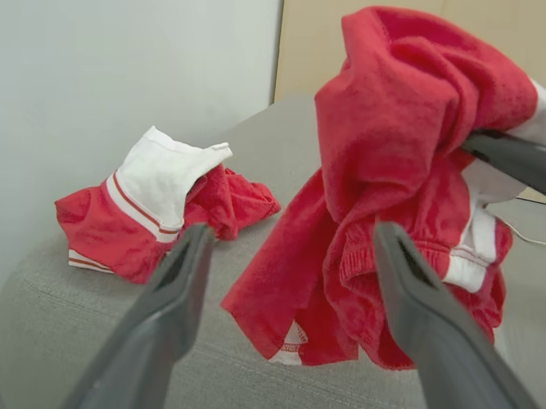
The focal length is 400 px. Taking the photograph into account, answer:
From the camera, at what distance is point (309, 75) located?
142.7cm

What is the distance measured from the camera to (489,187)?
7.68 inches

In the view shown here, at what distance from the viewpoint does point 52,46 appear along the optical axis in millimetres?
657

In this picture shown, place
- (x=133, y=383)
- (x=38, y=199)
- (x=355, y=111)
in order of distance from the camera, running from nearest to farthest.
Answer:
(x=133, y=383) → (x=355, y=111) → (x=38, y=199)

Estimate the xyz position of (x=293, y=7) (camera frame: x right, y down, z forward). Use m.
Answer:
(0.073, -0.677, 1.353)

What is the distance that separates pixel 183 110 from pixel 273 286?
968 millimetres

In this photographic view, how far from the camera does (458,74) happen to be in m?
0.171

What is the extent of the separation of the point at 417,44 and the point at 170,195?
28.0cm

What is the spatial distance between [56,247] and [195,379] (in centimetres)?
22.4

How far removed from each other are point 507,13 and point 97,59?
1.159 meters

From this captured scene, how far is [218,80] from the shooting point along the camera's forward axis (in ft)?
4.026

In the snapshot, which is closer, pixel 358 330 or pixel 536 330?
pixel 358 330

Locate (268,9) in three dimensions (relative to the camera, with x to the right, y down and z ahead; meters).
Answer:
(-0.015, -0.709, 1.432)

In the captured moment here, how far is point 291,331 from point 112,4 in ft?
2.526

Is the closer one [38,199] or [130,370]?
[130,370]

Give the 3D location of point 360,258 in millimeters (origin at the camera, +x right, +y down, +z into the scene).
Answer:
(37, 22, 164)

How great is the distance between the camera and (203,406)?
352 mm

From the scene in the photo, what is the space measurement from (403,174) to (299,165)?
1.571 feet

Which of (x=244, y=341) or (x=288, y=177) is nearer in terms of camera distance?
(x=244, y=341)

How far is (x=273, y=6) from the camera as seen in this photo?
148.0cm

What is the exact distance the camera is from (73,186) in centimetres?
77.6

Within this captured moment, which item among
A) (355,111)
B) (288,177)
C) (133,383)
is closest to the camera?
(133,383)

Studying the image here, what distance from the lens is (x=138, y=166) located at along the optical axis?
0.426 metres
